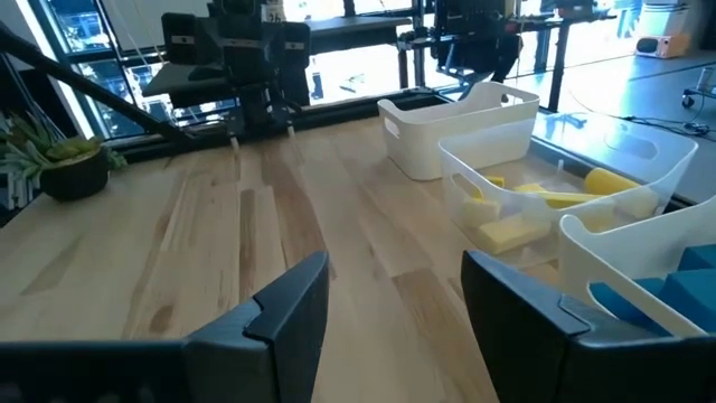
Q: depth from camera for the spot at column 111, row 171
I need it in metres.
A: Roughly 0.631 metres.
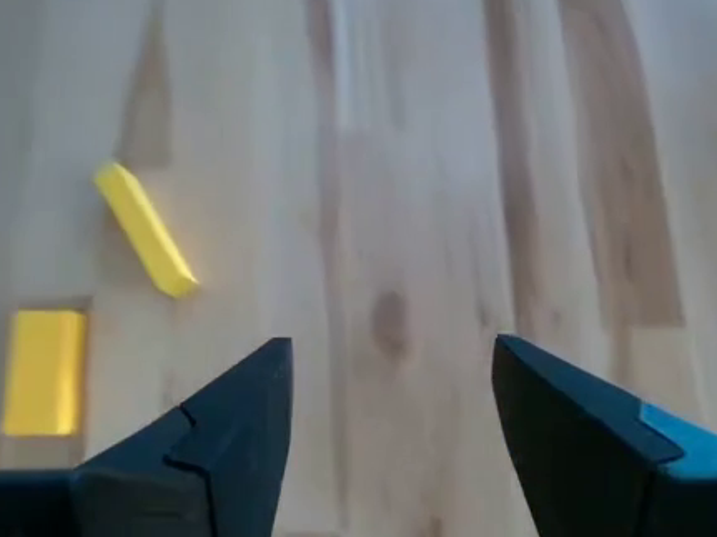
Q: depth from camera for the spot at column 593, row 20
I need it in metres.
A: Roughly 0.314 metres.
